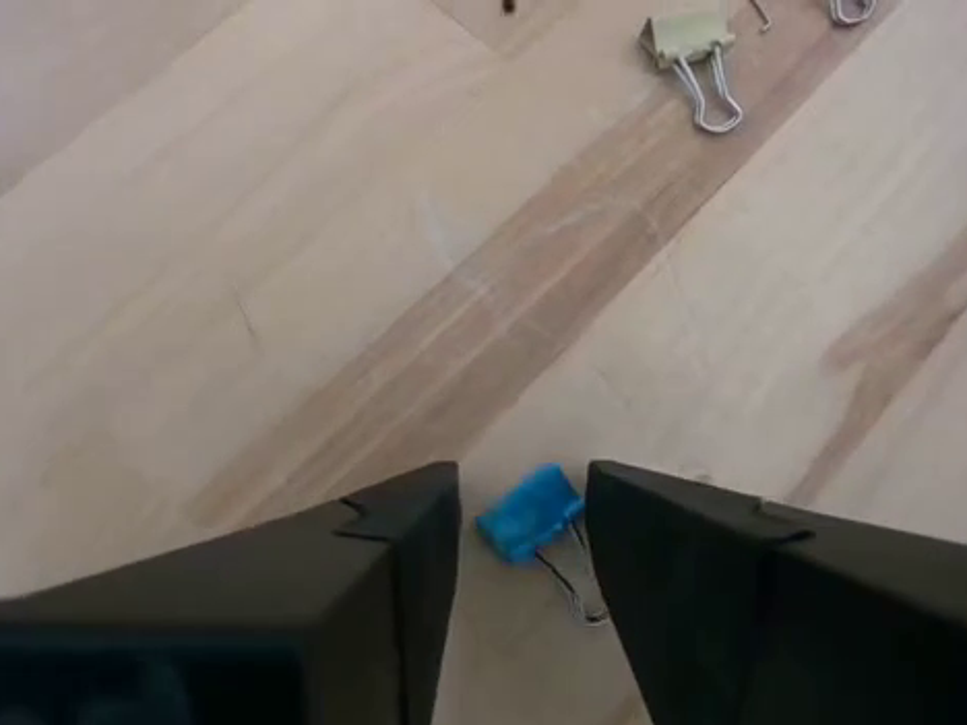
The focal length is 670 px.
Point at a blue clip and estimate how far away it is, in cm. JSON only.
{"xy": [532, 515], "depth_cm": 10.0}
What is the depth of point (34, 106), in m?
0.11
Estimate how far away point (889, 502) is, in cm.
10.4
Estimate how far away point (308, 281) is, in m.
0.11
